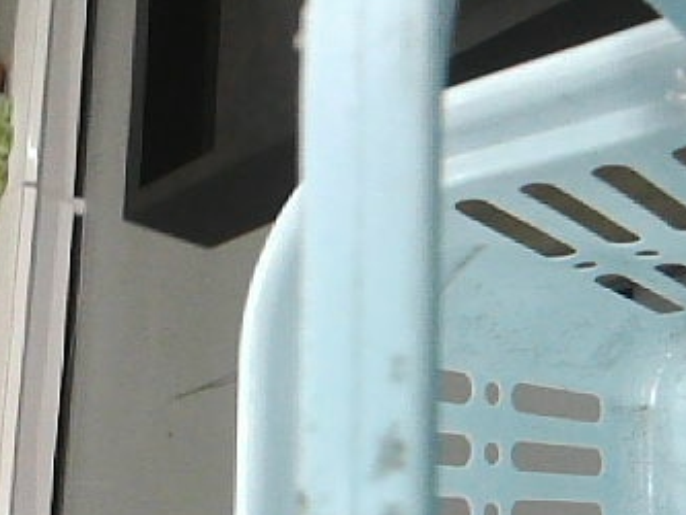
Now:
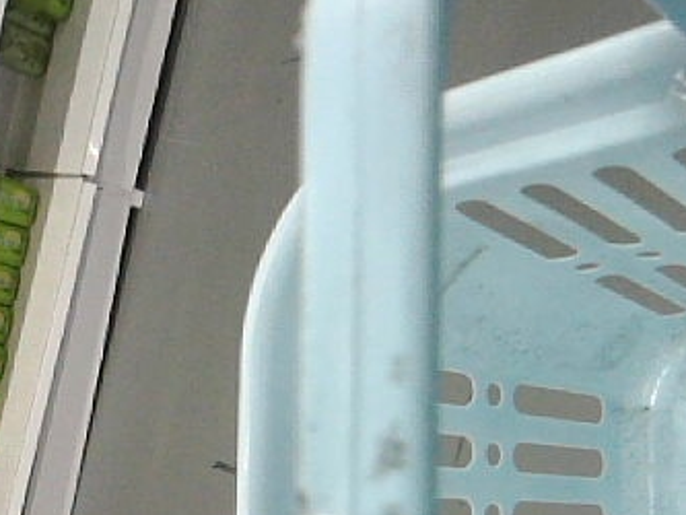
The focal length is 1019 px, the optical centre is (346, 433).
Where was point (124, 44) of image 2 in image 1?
[18, 410]
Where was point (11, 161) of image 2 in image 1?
out of view
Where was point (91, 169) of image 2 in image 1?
out of view
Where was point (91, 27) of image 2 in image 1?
out of view
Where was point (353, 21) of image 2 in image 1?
moved
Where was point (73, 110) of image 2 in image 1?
out of view
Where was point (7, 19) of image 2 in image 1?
out of view
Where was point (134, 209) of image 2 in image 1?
out of view
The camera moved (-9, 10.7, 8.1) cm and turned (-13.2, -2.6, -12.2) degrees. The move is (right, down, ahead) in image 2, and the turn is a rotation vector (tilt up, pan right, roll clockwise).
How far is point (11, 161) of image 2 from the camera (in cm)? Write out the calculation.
Same point in image 1: out of view, so can't triangulate
Depth by eye ≈ 250.0 cm
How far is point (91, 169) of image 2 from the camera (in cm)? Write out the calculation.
Same point in image 1: out of view, so can't triangulate
Depth by eye ≈ 227.0 cm
